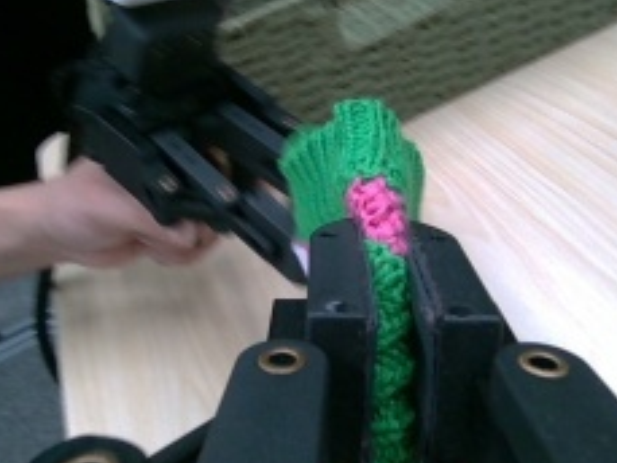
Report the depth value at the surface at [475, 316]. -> 7.3 cm
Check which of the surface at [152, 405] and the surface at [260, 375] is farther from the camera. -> the surface at [152, 405]
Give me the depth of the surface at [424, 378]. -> 8.1 cm
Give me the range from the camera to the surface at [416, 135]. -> 42.4 cm
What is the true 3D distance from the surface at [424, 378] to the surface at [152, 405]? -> 27.2 cm
